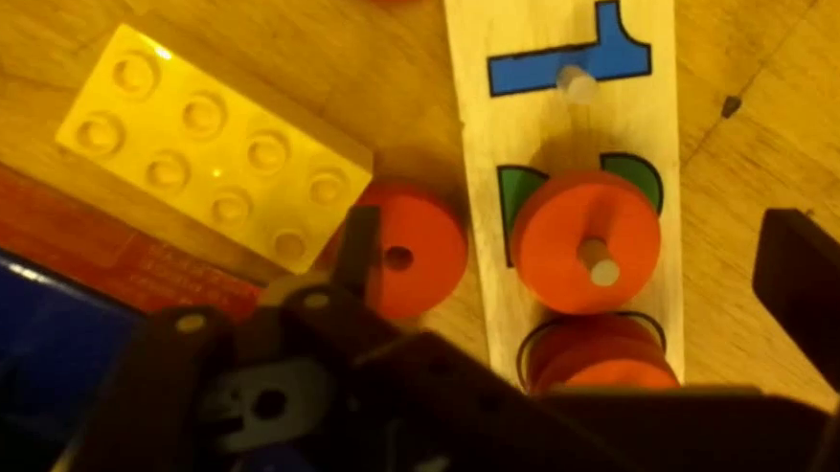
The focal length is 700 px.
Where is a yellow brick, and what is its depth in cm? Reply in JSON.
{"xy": [210, 143], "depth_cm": 15.3}
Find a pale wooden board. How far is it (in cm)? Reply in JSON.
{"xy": [516, 13], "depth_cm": 15.7}
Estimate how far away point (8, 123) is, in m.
0.168
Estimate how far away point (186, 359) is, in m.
0.099
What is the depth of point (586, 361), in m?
0.167
